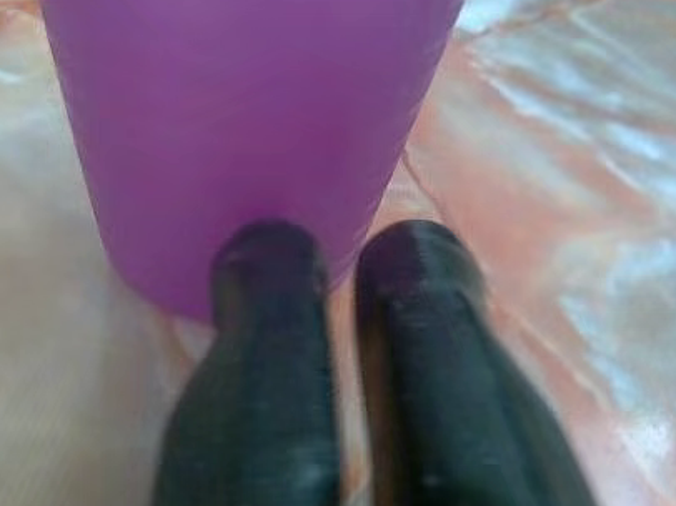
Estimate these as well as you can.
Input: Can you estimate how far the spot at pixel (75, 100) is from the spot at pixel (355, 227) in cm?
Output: 5.7 cm
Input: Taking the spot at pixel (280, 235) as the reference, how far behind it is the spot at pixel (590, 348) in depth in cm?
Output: 4.7 cm
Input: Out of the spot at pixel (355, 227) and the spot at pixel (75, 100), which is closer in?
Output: the spot at pixel (75, 100)
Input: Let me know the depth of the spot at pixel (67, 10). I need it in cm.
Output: 9.0 cm
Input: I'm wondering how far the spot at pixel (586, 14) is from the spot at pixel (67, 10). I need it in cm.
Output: 27.4 cm
